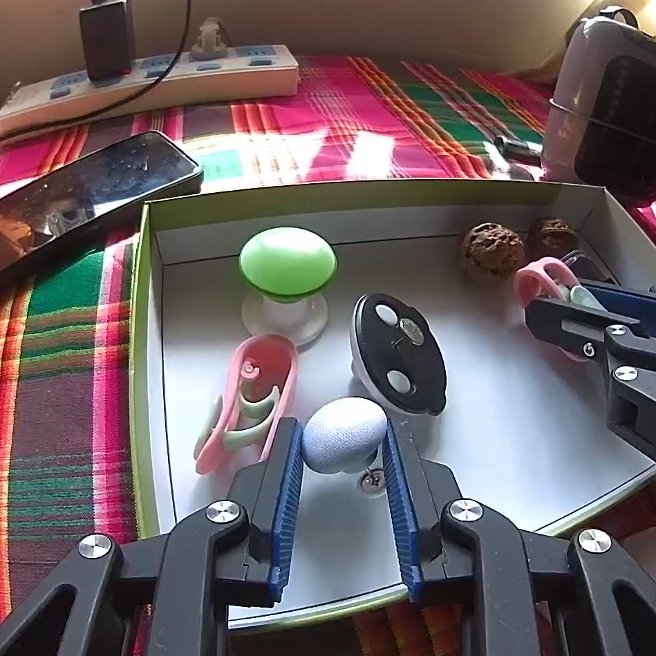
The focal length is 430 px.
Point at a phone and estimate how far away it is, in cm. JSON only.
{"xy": [35, 227], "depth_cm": 17.2}
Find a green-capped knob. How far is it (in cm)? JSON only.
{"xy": [289, 265], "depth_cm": 14.1}
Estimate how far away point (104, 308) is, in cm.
16.0
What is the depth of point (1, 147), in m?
0.242
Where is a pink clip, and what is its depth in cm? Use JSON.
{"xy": [265, 361], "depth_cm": 13.5}
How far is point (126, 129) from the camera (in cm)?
26.0
